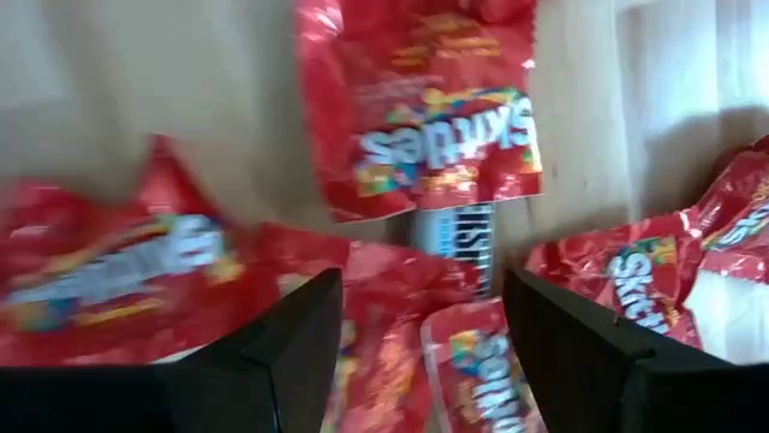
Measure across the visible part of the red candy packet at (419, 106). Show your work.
Real size ≈ 7.0 cm
Edges: (308, 111), (530, 103)
Apparent size = √((530 − 308)² + (111 − 103)²) = 222 px
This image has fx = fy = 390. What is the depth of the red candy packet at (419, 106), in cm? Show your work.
Depth = focal length × real size ÷ apparent size = 390 × 7.0 ÷ 222 = 12.3 cm
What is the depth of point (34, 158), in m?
0.11
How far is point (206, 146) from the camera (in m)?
0.12
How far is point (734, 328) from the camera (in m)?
0.18
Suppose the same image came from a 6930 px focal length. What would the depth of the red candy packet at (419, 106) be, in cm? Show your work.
Depth = focal length × real size ÷ apparent size = 6930 × 7.0 ÷ 222 = 218.5 cm
